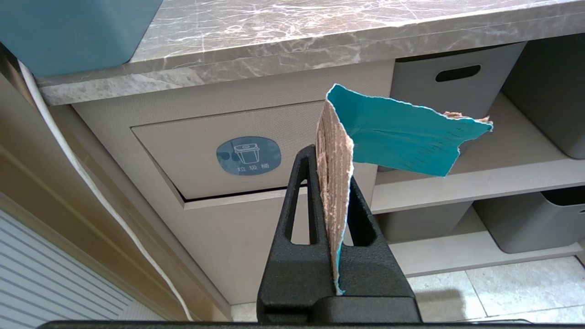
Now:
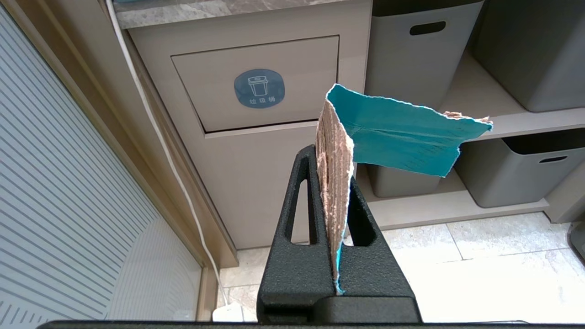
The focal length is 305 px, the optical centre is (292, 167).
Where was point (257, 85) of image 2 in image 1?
[246, 153]
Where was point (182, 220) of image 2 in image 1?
[162, 294]
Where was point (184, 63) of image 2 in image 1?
[150, 134]
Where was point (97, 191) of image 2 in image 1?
[31, 315]
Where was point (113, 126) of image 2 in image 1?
[57, 218]
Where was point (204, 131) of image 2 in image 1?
[184, 200]
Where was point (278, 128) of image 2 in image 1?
[274, 195]
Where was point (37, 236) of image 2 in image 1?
out of view
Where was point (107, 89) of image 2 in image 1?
[45, 176]
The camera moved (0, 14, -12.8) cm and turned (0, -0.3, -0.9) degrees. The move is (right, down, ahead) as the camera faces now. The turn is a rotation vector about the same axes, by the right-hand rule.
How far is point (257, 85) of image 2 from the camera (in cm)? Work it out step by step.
Match in image 1: (246, 153)
Lens distortion: small
With the camera's turn undone = (246, 153) rotated by (0, 0.3, 0.9) degrees = (248, 152)
Parallax in y = 152 - 85 = 67 px
Pixels from centre = 152 - 167 = -15 px
Depth = (focal length * move down - pixels from centre * move ahead) / parallax = (305 * 14 - (-15) * (-12.8)) / 67 = (4270 - 192) / 67 = 4078 / 67 = 60.9 cm
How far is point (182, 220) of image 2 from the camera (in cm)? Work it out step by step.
Match in image 1: (162, 294)
Lens distortion: small
With the camera's turn undone = (162, 294) rotated by (0, 0.3, 0.9) degrees = (162, 292)
Parallax in y = 292 - 220 = 72 px
Pixels from centre = 292 - 167 = 125 px
Depth = (focal length * move down - pixels from centre * move ahead) / parallax = (305 * 14 - 125 * (-12.8)) / 72 = (4270 - (-1600)) / 72 = 5870 / 72 = 81.5 cm
